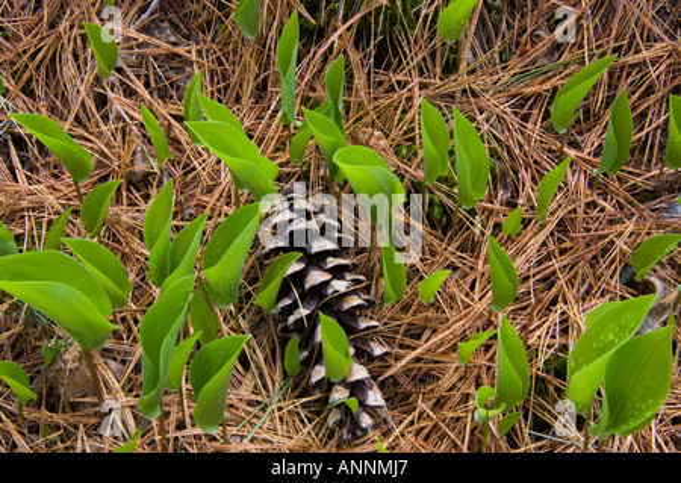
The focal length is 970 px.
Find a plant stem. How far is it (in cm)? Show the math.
Position in the image: (94, 376)
Edge pixels: (83, 349), (100, 405)
Size in pixels = √((100 - 83)² + (405 - 349)²) = 59 px
Actual size ≈ 2.8 cm
Depth = focal length · actual size / size in pixels = 970 · 2.8 / 59 = 46.0 cm
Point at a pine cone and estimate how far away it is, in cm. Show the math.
Position in the image: (324, 296)
Edge pixels: (291, 193), (363, 432)
Size in pixels = √((363 - 291)² + (432 - 193)²) = 250 px
Actual size ≈ 13.1 cm
Depth = focal length · actual size / size in pixels = 970 · 13.1 / 250 = 50.8 cm
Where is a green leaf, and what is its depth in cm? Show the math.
Position in the image: (161, 342)
Edge pixels: (144, 414), (177, 280)
Size in pixels = √((177 - 144)² + (414 - 280)²) = 138 px
Actual size ≈ 5.8 cm
Depth = focal length · actual size / size in pixels = 970 · 5.8 / 138 = 40.8 cm
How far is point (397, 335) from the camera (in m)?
0.516
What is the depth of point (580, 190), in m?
0.569
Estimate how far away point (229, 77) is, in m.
0.605
